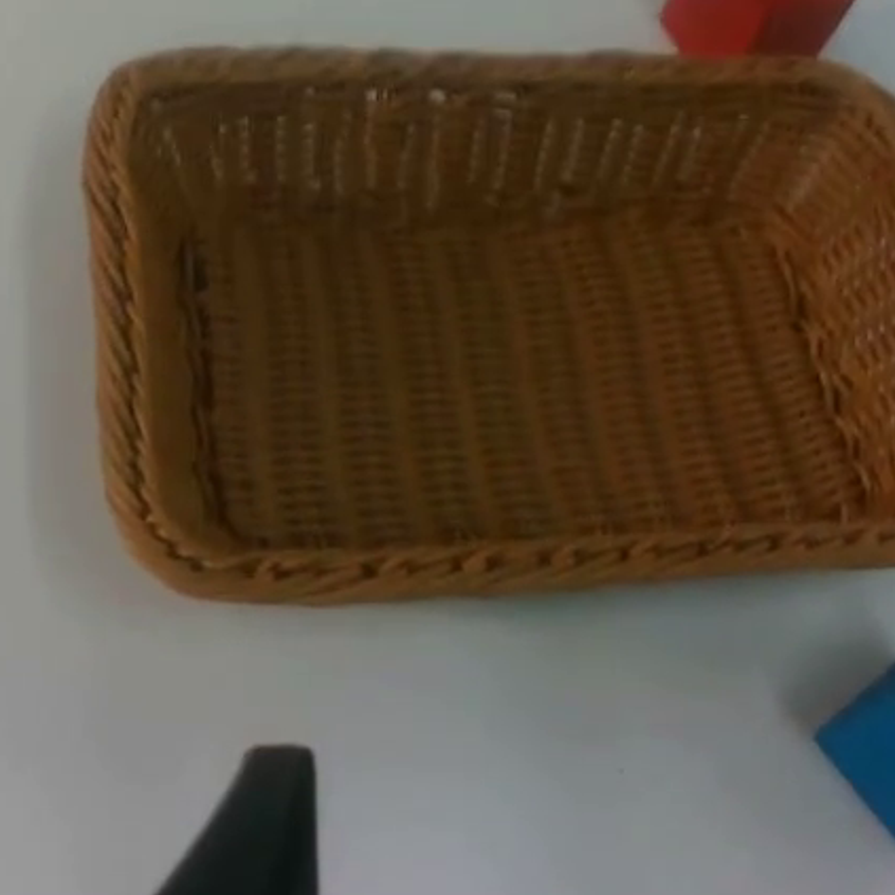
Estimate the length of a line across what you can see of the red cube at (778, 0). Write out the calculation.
Actual size ≈ 7.3 cm
Edge pixels: (667, 0), (853, 0)
Size in pixels = 853 - 667 = 186 px
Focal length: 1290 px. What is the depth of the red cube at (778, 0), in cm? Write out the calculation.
Depth = focal length * actual size / size in pixels = 1290 * 7.3 / 186 = 50.6 cm
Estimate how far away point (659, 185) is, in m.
0.490
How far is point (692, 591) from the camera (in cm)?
44.1
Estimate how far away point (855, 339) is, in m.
0.469
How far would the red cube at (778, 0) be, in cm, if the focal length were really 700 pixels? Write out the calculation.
Depth = focal length * actual size / size in pixels = 700 * 7.3 / 186 = 27.5 cm
